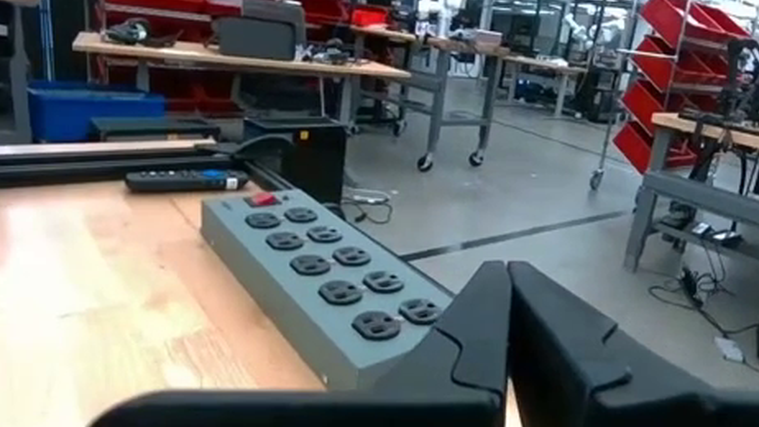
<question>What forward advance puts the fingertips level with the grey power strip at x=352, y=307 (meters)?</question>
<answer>0.233 m.</answer>
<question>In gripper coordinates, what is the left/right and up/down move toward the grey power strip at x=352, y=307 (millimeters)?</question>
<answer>Left by 86 mm; down by 160 mm.</answer>
